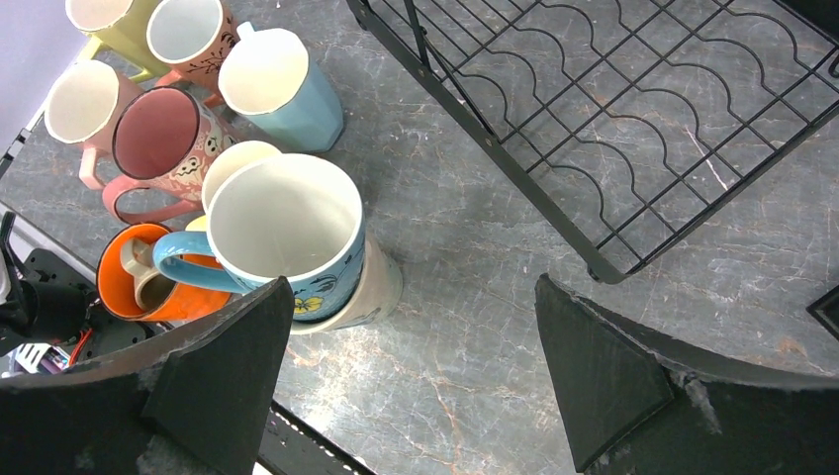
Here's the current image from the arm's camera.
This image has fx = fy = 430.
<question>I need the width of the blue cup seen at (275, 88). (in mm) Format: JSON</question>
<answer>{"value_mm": 72}</answer>
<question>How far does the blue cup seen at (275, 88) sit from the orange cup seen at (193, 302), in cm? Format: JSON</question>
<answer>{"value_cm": 20.8}</answer>
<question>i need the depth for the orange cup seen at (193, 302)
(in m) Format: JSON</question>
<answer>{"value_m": 0.394}</answer>
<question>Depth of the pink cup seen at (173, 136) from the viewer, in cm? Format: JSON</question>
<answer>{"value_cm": 35.9}</answer>
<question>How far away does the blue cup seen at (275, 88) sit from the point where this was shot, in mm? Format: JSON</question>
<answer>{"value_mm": 355}</answer>
